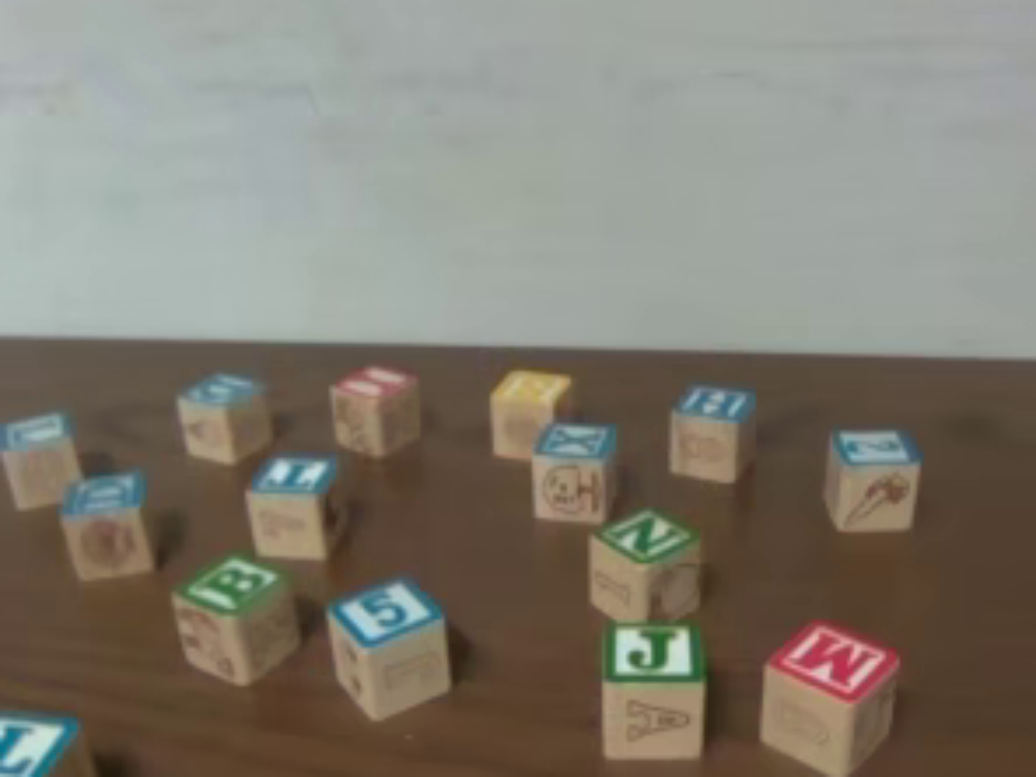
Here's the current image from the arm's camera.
Operator: Which horizontal direction does the green block at pixel (652, 649) take toward the K-sided cube at pixel (831, 673) in this image, right or left? Return JSON.
Robot: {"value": "right"}
Operator: Estimate the width of the K-sided cube at pixel (831, 673): is it above 20 millimeters? Return JSON.
Robot: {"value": true}
